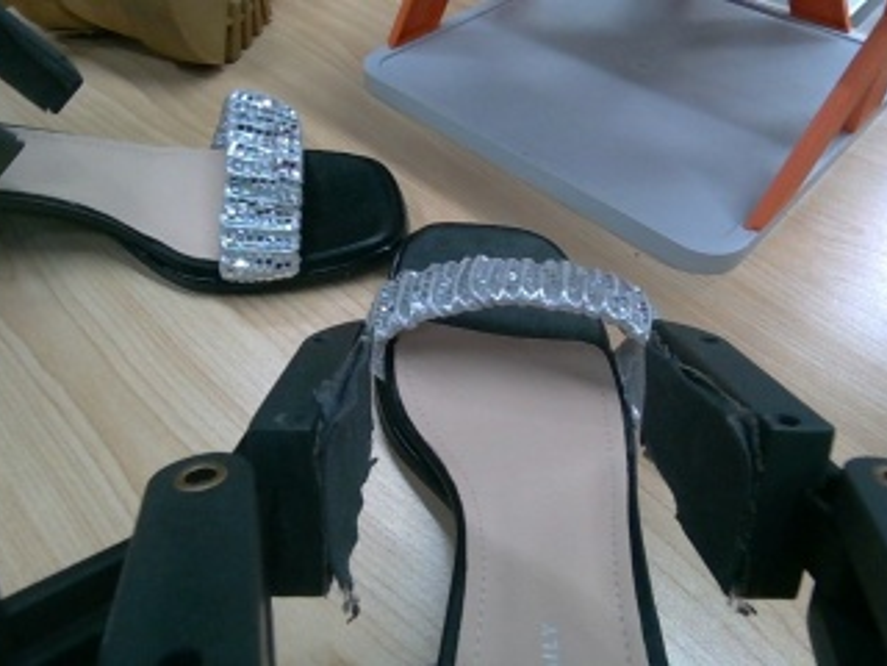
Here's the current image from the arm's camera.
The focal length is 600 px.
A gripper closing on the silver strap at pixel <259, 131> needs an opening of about 2.8 cm.
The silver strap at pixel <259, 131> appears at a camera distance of 24.7 cm.
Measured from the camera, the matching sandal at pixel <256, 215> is 23.2 cm away.
